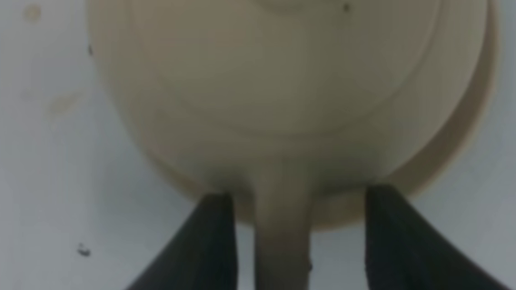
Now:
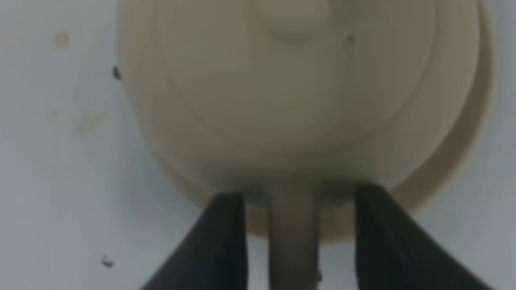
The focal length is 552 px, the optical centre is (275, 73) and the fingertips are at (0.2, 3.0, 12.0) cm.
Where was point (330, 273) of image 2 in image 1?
[320, 262]
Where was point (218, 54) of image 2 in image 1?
[200, 27]
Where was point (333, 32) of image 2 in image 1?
[328, 3]
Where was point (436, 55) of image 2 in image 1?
[440, 31]
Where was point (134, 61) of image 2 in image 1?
[106, 35]
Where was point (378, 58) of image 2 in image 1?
[377, 33]
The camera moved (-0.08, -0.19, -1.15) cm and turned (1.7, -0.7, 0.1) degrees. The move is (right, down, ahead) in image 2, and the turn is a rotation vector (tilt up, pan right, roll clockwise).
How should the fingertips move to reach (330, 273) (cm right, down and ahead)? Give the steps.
Same point in image 1: (320, 262)
Lens distortion: small
With the camera's turn undone = (320, 262) rotated by (-1.7, 0.7, -0.1) degrees = (328, 281)
Disparity in y = 281 - 273 = 8 px, too small to triangulate
Depth ~ 16.4 cm
Right of the camera = (x - centre x) * depth / focal length = (330 - 275) * 16.4 / 552 = 1.6 cm
Down from the camera = (y - centre y) * depth / focal length = (273 - 73) * 16.4 / 552 = 5.9 cm
From the fingertips = (right, down, depth) - fingertips = (1.6, 5.9, 16.4) - (0.2, 3.0, 12.0) = (1.4, 2.9, 4.4) cm
Between the fingers? no
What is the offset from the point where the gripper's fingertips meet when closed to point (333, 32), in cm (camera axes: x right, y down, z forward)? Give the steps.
Same point in image 1: (328, 3)
Lens distortion: small
With the camera's turn undone = (328, 3) rotated by (-1.7, 0.7, -0.1) degrees = (335, 19)
Disparity in y = 19 - 32 = -13 px
Pixels from centre = 19 - 73 = -54 px
Depth = (focal length * move down - pixels from centre * move ahead) / disparity = (552 * (-0.19) - (-54) * (-1.15)) / (-13) = (-104.88 - 62.1) / (-13) = -166.98 / (-13) = 12.8 cm
Right of the camera = (x - centre x) * depth / focal length = (333 - 275) * 12.8 / 552 = 1.3 cm
Down from the camera = (y - centre y) * depth / focal length = (32 - 73) * 12.8 / 552 = -1.0 cm
From the fingertips = (right, down, depth) - fingertips = (1.3, -1.0, 12.8) - (0.2, 3.0, 12.0) = (1.1, -4.0, 0.8) cm
Between the fingers? no
